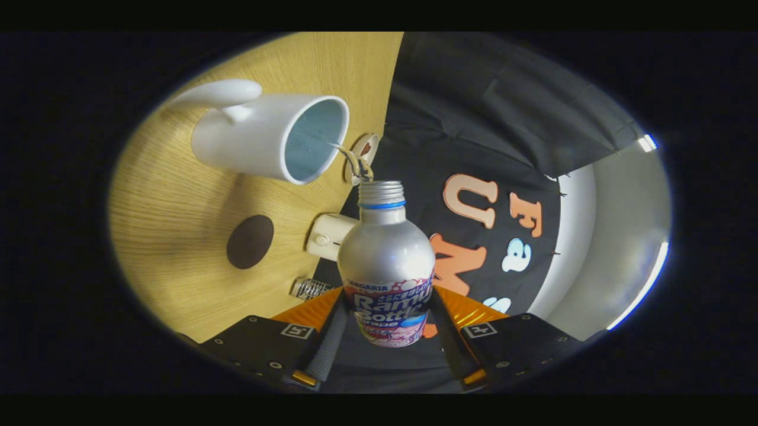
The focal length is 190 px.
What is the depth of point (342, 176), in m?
0.503
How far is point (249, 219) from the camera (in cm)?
19.5
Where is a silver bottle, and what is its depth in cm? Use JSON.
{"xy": [385, 258], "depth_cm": 10.2}
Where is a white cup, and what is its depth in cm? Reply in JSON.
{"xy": [264, 135], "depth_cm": 7.2}
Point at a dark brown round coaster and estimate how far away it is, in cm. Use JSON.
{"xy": [249, 244], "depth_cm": 20.9}
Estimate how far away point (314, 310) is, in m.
0.101
